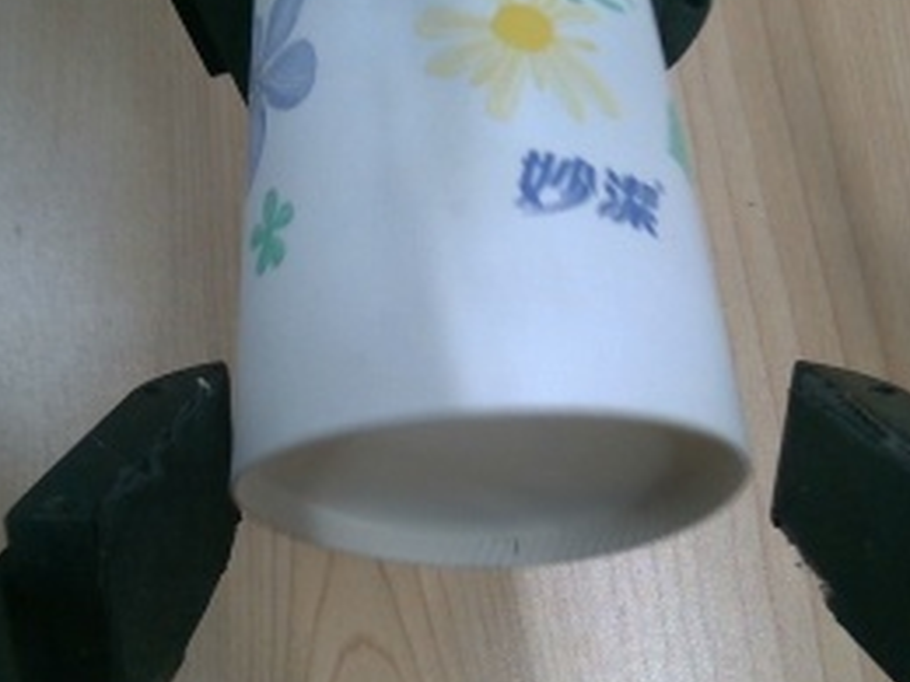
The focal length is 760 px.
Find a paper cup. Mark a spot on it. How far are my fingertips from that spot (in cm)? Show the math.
Where the fingertips would meet: pixel (499, 407), depth ≈ 11.2 cm
Paper cup: pixel (488, 407), depth ≈ 6.8 cm
Forward = object depth - fingertip depth = 6.8 - 11.2 = -4.4 cm
Right of the fingertips ≈ -0.4 cm
Down from the fingertips ≈ -0.3 cm
Straight-line distance = √(forward² + right² + down²) = √((-4.4)² + (-0.4)² + (-0.3)²) = 4.4 cm
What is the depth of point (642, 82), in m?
0.083
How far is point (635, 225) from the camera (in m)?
0.077
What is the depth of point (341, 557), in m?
0.165
